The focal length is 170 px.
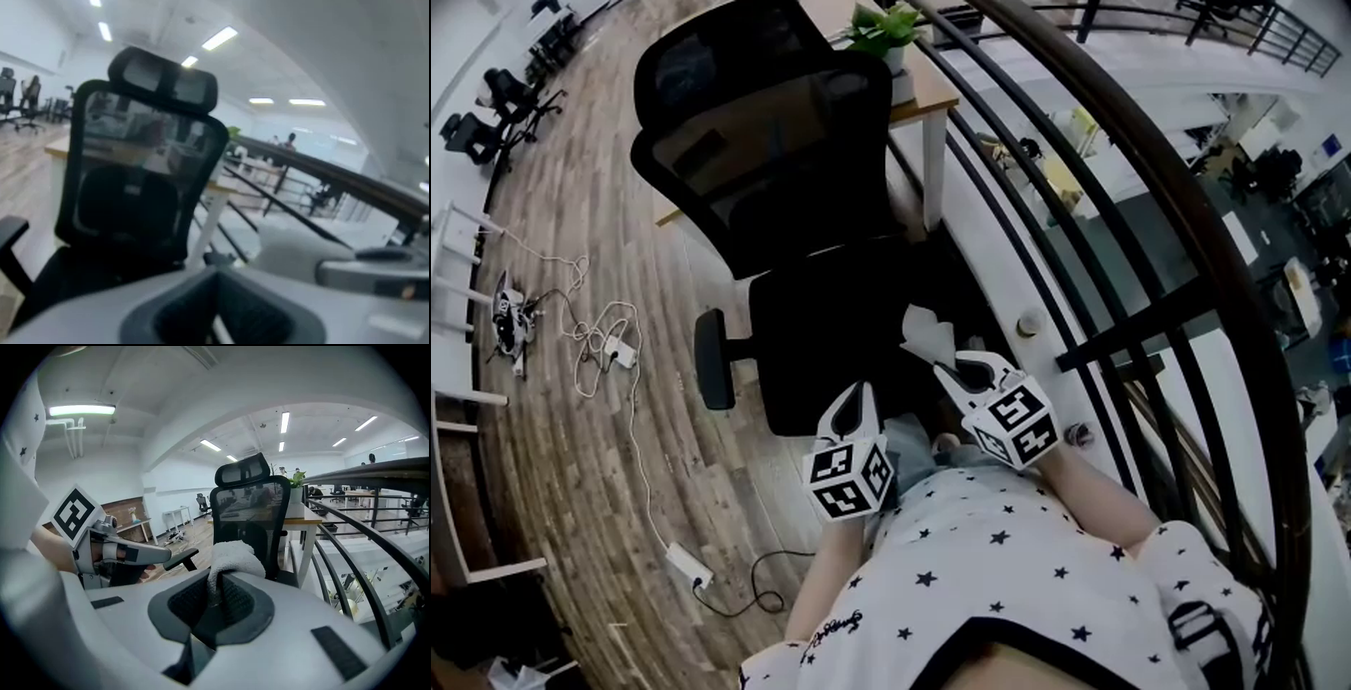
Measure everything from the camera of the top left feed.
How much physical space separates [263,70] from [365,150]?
147.47 inches

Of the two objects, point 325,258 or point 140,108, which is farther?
point 140,108

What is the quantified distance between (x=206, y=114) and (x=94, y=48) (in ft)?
21.324

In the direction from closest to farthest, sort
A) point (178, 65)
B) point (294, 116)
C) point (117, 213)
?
point (117, 213), point (178, 65), point (294, 116)

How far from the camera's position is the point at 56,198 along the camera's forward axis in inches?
19.97

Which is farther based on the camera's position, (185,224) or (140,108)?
(185,224)

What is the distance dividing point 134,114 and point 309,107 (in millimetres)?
6210

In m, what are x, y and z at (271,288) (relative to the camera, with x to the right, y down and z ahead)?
(0.028, 0.057, 0.071)

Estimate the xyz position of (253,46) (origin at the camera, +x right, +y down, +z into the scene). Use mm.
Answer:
(951, -3068, 3636)

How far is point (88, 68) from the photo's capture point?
14.077ft

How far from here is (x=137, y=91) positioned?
0.492 meters

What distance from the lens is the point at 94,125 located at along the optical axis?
1.484ft

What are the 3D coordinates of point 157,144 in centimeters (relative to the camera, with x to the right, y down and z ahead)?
(-17.9, -8.8, 52.9)

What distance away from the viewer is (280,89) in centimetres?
499.3

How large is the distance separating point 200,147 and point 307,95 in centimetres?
561.2

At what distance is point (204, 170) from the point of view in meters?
0.589

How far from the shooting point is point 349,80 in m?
1.687

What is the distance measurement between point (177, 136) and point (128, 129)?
0.156m

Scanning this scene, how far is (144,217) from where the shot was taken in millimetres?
519

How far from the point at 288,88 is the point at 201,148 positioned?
5.369m

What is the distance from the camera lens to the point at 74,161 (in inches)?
16.95

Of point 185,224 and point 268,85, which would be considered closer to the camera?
point 185,224

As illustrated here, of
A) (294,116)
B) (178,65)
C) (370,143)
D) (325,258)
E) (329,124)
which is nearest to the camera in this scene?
(325,258)
